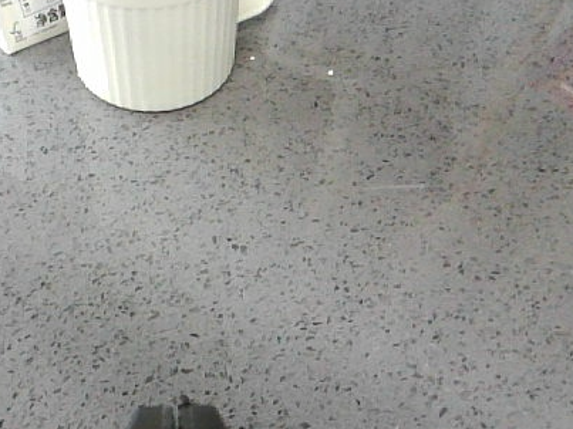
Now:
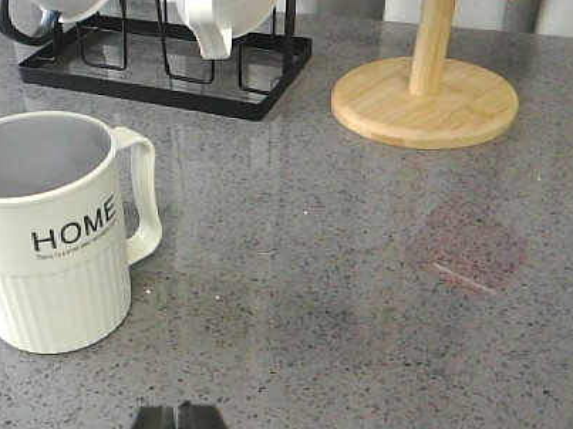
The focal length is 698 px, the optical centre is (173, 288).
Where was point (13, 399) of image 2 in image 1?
[97, 153]
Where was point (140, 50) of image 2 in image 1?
out of view
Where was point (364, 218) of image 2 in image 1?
[515, 3]
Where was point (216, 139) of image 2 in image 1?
out of view
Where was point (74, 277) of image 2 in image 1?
[180, 19]
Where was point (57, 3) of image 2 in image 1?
out of view
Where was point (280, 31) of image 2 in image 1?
out of view
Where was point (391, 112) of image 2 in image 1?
out of view
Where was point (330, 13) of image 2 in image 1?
out of view
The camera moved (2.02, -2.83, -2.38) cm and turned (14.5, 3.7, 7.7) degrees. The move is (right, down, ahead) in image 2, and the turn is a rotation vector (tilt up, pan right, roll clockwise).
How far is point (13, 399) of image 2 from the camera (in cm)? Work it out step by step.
Match in image 1: (97, 153)
Lens distortion: small
With the camera's turn undone = (97, 153) rotated by (-14.5, -3.7, -7.7) degrees = (47, 345)
Parallax in y = 345 - 399 = -54 px
Pixels from centre = 345 - 288 = 57 px
Depth = (focal length · move down - pixels from centre · move ahead) / parallax = (698 · (-2.83) - 57 · (-2.38)) / (-54) = (-1975.34 - (-135.66)) / (-54) = -1839.68 / (-54) = 34.1 cm
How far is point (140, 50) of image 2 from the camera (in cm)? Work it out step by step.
Match in image 1: out of view, so can't triangulate
Depth by eye ≈ 63.2 cm
